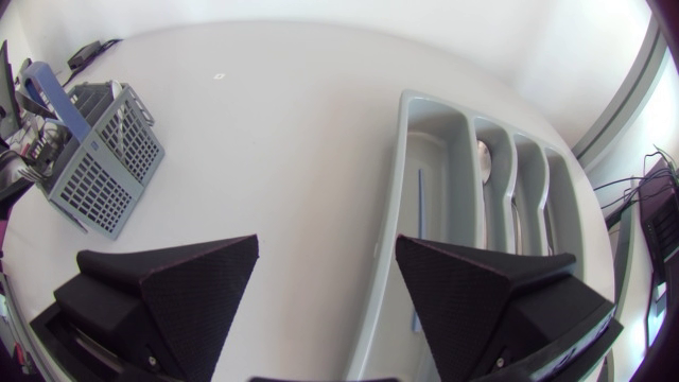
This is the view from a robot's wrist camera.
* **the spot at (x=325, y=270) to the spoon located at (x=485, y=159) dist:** 23.4 cm
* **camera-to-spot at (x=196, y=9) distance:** 49.5 cm
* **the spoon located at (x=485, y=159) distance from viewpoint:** 26.0 cm
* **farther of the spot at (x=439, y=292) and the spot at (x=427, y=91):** the spot at (x=427, y=91)
